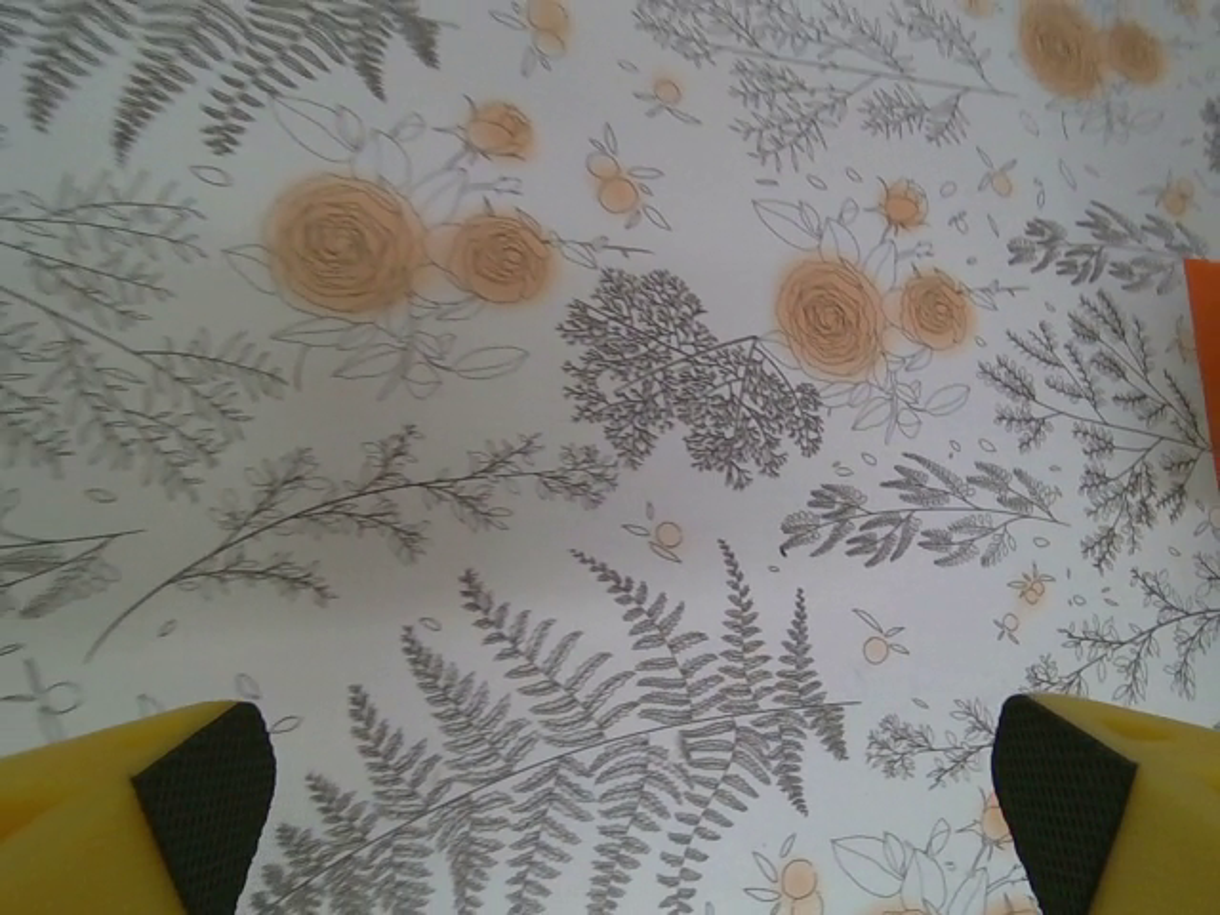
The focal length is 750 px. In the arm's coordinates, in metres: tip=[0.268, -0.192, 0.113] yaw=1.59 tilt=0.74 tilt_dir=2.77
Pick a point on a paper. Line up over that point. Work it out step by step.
Paper: at (620, 410)
Spot straight below the gripper: (498, 679)
Error right in the image ≈ 0.032 m
Error up in the image ≈ 0.072 m
Image right, in the arm's axes = (cos(yaw), sin(yaw)) = (cos(1.59), sin(1.59)) = (-0.019, 1.000)
Image up, in the arm's axes = (-sin(yaw), cos(yaw)) = (-1.000, -0.019)
Move = error right × image right + error up × image up = 0.032 × (-0.019, 1.000) + 0.072 × (-1.000, -0.019) = (-0.073, 0.031) m
New position = tip + move = (0.268, -0.192) + (-0.073, 0.031) = (0.195, -0.161) m
Distance to move = √((-0.073)² + 0.031²) = 0.079 m
Lined up already (within 0.02 m)? 0.079 ≥ 0.02, so no
